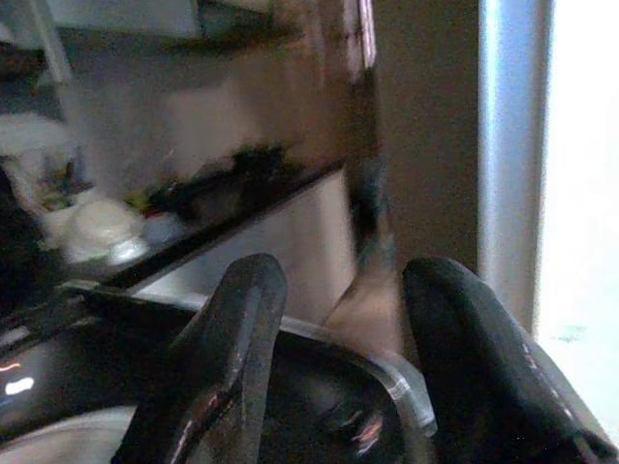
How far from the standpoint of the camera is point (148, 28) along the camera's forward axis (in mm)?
882

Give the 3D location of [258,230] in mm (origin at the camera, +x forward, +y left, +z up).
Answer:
(913, 118, 4)

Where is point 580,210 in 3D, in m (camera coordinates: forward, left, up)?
(0.257, -0.178, 0.014)

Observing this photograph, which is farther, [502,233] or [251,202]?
[251,202]

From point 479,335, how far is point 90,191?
0.97 metres

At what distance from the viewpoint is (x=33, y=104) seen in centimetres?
89.0

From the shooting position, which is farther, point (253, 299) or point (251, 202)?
point (251, 202)

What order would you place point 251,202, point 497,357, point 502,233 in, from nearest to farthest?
point 497,357, point 502,233, point 251,202

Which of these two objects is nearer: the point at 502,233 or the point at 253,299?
the point at 253,299

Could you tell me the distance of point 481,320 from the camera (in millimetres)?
68

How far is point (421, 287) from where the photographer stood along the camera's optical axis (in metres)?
0.09

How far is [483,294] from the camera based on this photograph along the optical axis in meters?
0.07

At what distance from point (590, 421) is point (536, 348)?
0.038 ft

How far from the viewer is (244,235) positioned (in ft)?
2.91

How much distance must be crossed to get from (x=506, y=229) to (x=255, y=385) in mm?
297

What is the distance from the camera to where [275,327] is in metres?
0.09

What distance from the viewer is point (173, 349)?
0.223ft

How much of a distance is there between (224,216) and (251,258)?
0.82 meters

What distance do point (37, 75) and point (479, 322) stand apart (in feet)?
3.40

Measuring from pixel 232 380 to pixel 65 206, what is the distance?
0.96 m

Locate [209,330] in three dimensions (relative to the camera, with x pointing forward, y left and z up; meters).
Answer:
(0.068, 0.017, -0.017)

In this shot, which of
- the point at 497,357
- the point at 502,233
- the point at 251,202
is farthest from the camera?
the point at 251,202

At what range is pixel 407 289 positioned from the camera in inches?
3.85
